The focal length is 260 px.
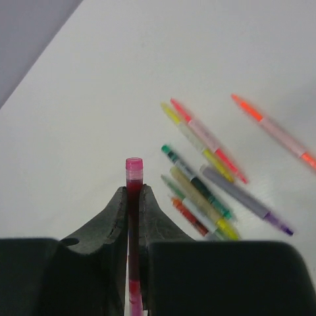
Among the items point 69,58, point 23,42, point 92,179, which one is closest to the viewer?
point 92,179

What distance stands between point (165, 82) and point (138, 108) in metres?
0.052

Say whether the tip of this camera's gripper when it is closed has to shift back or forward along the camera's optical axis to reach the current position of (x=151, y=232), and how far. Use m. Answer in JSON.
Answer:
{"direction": "back", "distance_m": 0.067}

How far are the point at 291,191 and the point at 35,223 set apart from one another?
1.505 feet

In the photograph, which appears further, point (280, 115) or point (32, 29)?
point (32, 29)

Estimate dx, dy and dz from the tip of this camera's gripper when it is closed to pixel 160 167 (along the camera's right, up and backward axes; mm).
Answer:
(15, 8, -175)

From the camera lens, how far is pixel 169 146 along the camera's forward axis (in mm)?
318

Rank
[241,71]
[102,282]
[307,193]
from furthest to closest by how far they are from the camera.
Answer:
[241,71] → [307,193] → [102,282]

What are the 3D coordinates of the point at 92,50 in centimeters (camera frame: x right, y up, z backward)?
(-11.2, 18.5, -44.0)

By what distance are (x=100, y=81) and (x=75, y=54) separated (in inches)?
4.13

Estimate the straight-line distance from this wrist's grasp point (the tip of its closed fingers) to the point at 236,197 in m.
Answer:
0.139

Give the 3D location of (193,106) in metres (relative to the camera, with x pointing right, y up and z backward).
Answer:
(0.040, 0.059, -0.304)

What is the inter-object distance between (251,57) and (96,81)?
0.829 feet

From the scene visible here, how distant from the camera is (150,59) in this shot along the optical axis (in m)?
0.356

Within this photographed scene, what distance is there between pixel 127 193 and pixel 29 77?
0.575 metres

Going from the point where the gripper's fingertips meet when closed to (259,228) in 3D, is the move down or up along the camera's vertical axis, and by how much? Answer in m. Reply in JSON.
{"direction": "down", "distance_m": 0.045}

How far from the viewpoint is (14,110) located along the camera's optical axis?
62.1 centimetres

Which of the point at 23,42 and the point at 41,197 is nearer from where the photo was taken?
the point at 41,197

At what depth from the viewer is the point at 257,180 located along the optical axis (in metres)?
0.251

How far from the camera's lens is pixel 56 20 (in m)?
0.508

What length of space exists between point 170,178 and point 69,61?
0.330 meters

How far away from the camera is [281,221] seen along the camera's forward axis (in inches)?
9.18

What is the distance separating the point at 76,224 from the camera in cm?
41.6

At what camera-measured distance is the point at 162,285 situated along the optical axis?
0.030 m

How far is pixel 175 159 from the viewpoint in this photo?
30.6 centimetres

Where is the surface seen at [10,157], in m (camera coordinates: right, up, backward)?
(-0.355, 0.001, -0.604)

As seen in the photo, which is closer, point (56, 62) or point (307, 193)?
point (307, 193)
